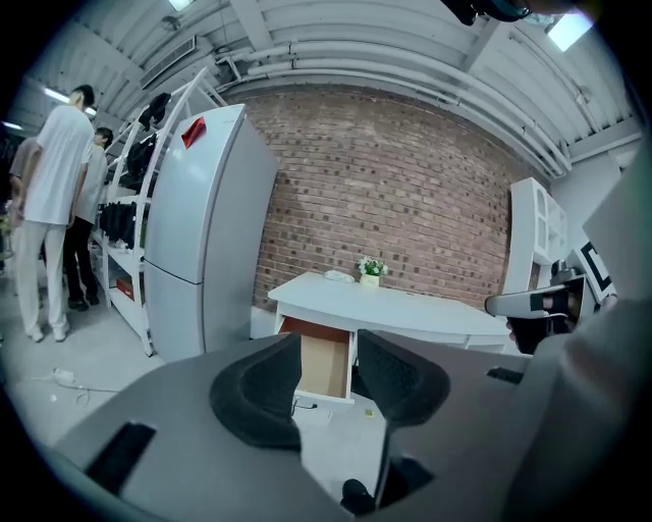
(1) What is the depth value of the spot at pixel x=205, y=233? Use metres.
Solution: 0.555
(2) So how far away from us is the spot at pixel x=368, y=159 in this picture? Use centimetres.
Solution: 103.1
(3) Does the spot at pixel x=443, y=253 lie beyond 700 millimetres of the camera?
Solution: yes
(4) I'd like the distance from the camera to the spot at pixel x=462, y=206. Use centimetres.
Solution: 98.8
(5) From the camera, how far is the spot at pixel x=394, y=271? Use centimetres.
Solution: 106.2
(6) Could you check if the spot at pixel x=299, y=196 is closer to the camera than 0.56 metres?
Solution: no
